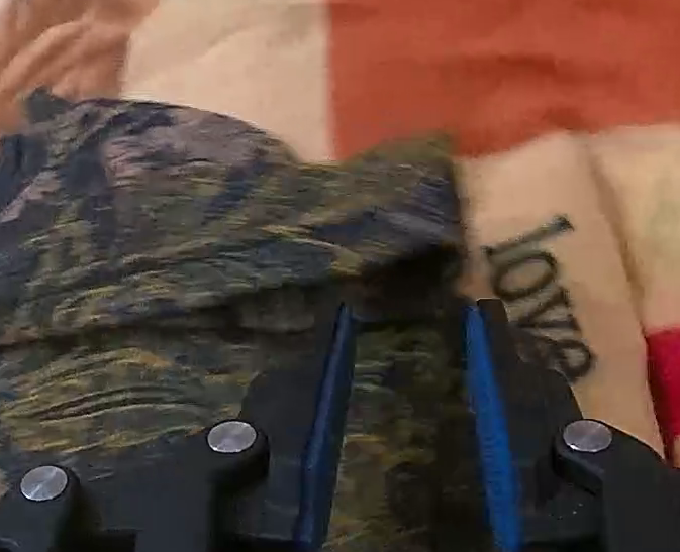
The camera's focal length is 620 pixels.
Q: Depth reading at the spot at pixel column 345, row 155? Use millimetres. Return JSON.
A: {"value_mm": 196}
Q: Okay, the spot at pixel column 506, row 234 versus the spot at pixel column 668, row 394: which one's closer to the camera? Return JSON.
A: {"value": "spot at pixel column 668, row 394"}
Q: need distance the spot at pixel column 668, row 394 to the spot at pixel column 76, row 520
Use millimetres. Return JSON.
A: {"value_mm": 151}
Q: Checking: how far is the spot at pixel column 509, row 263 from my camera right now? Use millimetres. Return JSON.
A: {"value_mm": 173}
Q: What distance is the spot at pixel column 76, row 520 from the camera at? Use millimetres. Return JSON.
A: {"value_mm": 70}
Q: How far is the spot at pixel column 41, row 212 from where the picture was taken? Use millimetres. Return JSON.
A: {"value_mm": 213}
